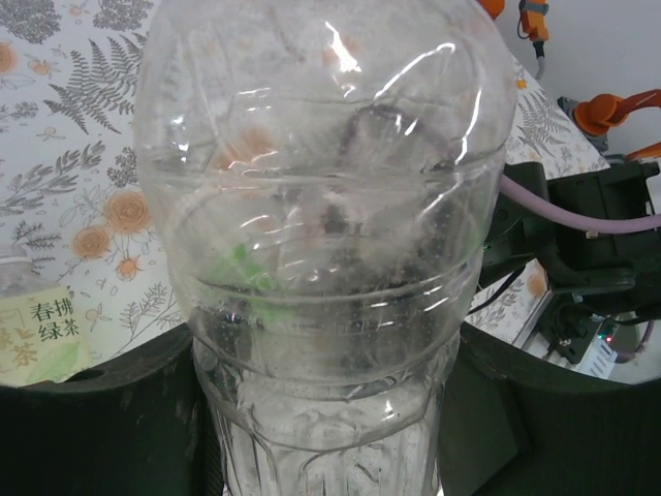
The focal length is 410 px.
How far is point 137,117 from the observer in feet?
1.305

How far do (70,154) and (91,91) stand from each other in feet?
0.239

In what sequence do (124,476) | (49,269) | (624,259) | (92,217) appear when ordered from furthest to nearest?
1. (92,217)
2. (49,269)
3. (624,259)
4. (124,476)

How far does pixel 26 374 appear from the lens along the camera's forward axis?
0.878ft

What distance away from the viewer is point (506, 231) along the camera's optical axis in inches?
9.73

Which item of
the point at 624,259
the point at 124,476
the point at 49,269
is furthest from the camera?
the point at 49,269

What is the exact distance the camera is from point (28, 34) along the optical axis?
1.291ft

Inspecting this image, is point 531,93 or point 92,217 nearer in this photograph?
point 92,217

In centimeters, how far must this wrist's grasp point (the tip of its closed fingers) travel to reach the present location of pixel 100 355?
27.5

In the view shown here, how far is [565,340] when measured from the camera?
0.495 metres

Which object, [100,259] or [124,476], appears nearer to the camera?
[124,476]

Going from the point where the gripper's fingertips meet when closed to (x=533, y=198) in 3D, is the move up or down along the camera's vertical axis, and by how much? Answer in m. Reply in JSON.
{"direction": "up", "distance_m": 0.047}

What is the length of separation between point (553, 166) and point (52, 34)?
2.142 ft

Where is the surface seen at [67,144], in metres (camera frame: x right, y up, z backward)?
(-0.243, 0.098, -0.376)

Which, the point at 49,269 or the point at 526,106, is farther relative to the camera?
the point at 526,106

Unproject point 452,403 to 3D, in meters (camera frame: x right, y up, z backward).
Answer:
(0.031, -0.038, -0.098)

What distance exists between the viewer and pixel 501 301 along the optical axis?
49.3cm

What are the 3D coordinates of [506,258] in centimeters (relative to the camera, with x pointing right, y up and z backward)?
(12.2, -0.7, -27.3)

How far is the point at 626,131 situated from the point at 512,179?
606mm

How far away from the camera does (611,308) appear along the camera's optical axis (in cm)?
49.8

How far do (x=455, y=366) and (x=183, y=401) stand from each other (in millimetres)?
63

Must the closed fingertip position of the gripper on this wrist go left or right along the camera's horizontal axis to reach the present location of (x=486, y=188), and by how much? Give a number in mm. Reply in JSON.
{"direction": "right", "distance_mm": 97}

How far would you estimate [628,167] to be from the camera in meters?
0.264

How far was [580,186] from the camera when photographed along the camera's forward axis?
11.02 inches

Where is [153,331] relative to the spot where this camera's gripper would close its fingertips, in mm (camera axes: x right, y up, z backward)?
(-153, -54, -204)

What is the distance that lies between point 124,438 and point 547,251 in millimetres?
276
